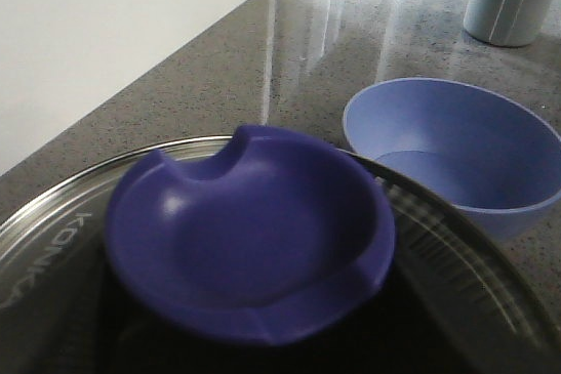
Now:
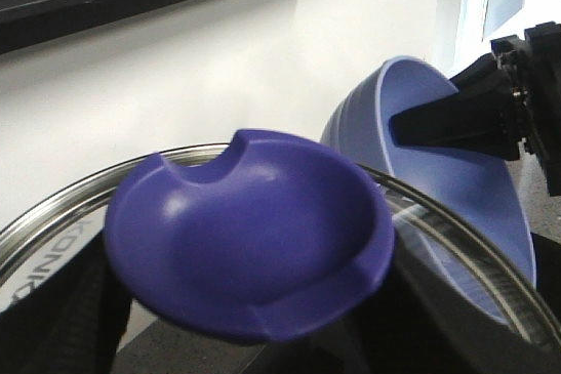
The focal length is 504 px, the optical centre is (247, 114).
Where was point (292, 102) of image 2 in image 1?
out of view
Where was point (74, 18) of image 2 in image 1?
out of view
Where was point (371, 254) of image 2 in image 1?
on the gripper
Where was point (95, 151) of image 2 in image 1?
out of view
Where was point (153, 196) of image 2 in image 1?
moved
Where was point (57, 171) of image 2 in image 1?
out of view
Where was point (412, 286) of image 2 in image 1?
on the gripper
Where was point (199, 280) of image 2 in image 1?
on the gripper
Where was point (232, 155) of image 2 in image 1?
moved
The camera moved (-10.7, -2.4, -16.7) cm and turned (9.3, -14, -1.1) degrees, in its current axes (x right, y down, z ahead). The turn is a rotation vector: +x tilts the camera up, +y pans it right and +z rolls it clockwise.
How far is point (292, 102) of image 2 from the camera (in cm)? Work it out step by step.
Same point in image 1: out of view, so can't triangulate
Estimated depth ≈ 57.7 cm
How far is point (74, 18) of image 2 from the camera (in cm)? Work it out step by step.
Same point in image 1: out of view, so can't triangulate
Estimated depth ≈ 27.2 cm
